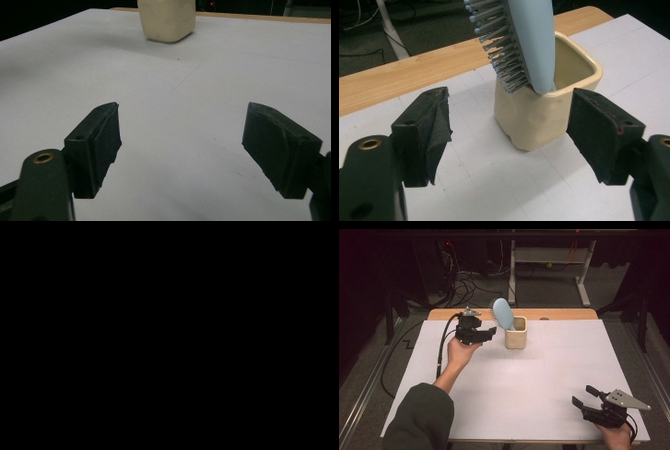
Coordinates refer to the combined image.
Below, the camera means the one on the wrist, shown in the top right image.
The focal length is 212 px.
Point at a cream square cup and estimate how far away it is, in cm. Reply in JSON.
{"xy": [536, 121], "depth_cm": 20.0}
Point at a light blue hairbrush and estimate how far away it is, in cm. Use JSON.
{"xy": [526, 44], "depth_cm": 11.7}
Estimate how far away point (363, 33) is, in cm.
143.1
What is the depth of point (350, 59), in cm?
127.8
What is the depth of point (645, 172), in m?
0.073
